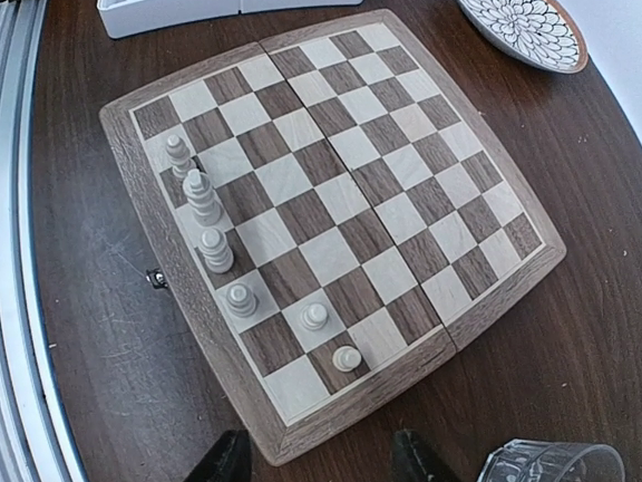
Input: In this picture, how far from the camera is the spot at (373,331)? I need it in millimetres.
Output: 233 mm
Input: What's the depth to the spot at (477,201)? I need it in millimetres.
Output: 274 mm
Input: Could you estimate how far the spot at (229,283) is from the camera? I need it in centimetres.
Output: 22.8 cm
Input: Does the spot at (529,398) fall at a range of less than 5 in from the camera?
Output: no
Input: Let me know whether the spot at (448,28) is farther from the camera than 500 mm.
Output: no
